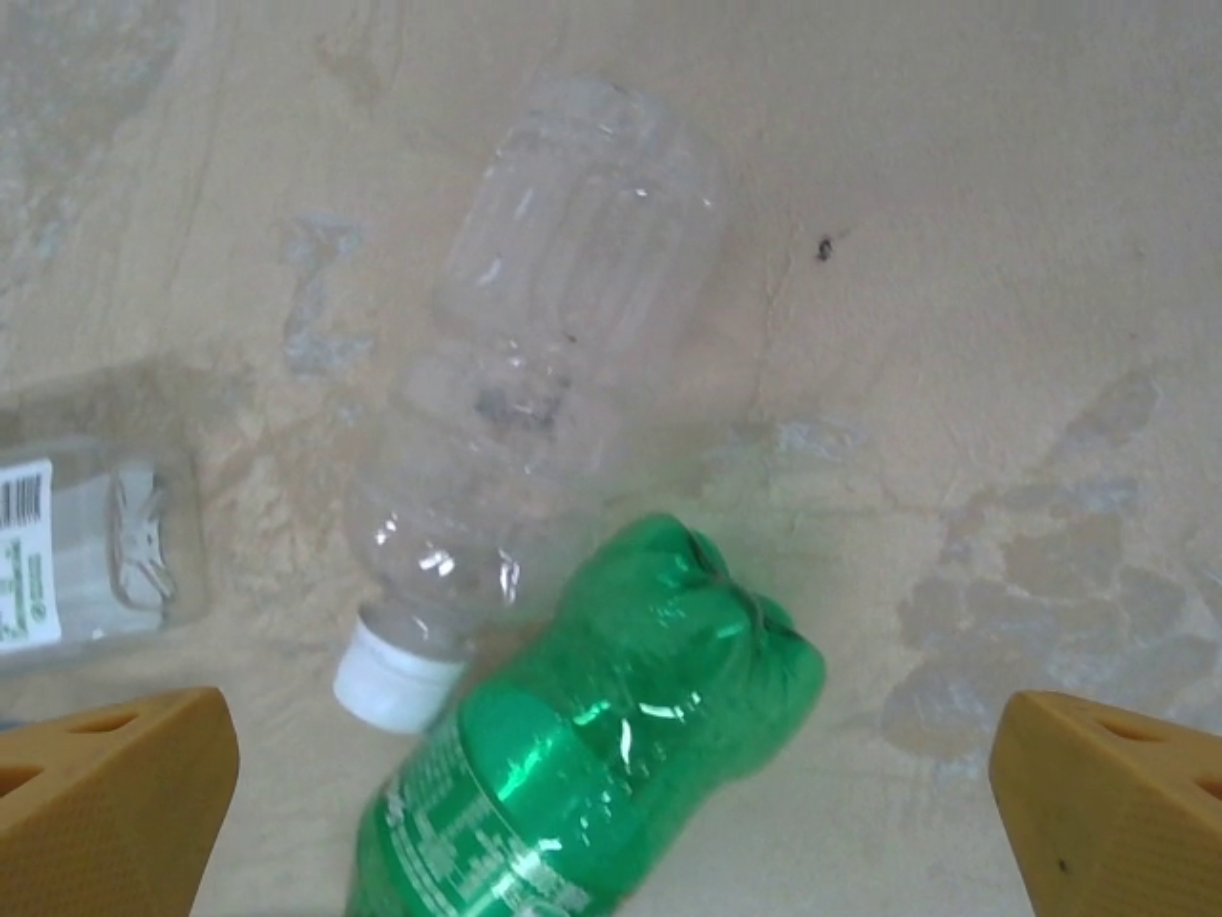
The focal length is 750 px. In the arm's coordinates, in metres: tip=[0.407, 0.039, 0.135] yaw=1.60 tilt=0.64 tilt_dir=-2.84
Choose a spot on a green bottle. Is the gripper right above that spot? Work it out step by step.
Green bottle: at (669, 679)
Spot straight below the gripper: (678, 658)
Offset right in the image ≈ -0.001 m
Offset up in the image ≈ -0.004 m
Image right, in the arm's axes = (cos(yaw), sin(yaw)) = (cos(1.60), sin(1.60)) = (-0.029, 1.000)
Image up, in the arm's axes = (-sin(yaw), cos(yaw)) = (-1.000, -0.029)
Move = offset right · image right + offset up · image up = -0.001 · (-0.029, 1.000) + (-0.004) · (-1.000, -0.029) = (0.004, -0.001) m
New position = tip + move = (0.407, 0.039) + (0.004, -0.001) = (0.411, 0.038) m
Length of the move = √(0.004² + (-0.001)²) = 0.004 m
Lined up (within 0.02 m)? 0.004 < 0.02, so yes
